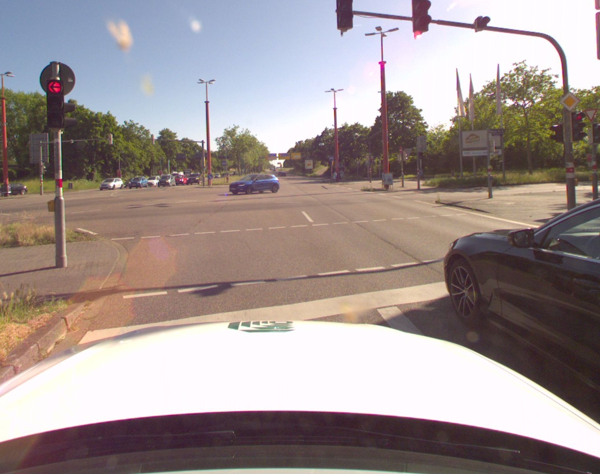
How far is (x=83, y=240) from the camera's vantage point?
928cm

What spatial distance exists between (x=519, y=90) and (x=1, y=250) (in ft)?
130

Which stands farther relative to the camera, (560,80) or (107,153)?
(107,153)

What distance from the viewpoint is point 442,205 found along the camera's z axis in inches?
687

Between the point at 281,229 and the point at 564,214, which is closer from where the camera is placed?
the point at 564,214

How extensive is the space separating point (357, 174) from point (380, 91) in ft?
149

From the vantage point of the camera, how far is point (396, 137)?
226 ft

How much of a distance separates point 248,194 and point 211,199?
441 centimetres

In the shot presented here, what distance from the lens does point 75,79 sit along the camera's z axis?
6.28m

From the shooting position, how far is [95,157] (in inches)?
2543

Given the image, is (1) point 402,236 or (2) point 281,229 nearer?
(1) point 402,236

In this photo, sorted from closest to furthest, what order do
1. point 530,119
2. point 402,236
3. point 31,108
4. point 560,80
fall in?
point 402,236, point 560,80, point 530,119, point 31,108

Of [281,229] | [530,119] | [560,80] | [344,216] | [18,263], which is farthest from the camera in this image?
[530,119]

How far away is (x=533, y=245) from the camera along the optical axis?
3.34 metres

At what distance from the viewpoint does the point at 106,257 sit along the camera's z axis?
24.6 feet

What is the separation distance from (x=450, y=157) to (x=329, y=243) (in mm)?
66207

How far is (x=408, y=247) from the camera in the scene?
844 centimetres

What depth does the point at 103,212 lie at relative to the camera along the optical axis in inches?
624

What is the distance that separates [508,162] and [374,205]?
63.7 m

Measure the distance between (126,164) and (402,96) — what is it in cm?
5147

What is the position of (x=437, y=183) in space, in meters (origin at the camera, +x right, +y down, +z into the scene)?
(11.52, -4.61, 35.00)

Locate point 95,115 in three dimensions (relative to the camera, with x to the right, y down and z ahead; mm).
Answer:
(-32869, -18895, 58269)

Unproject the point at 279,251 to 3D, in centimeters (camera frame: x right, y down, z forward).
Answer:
(-42, 26, 791)
